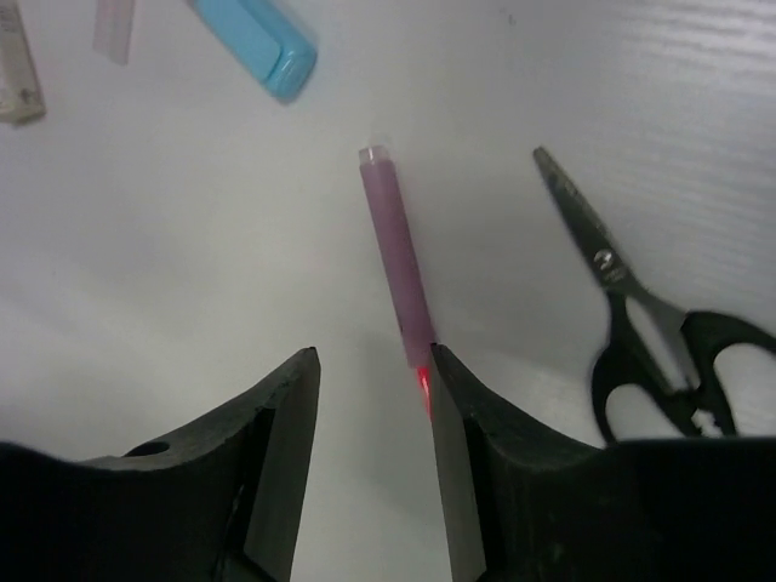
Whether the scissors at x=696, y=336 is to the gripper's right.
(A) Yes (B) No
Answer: (A) Yes
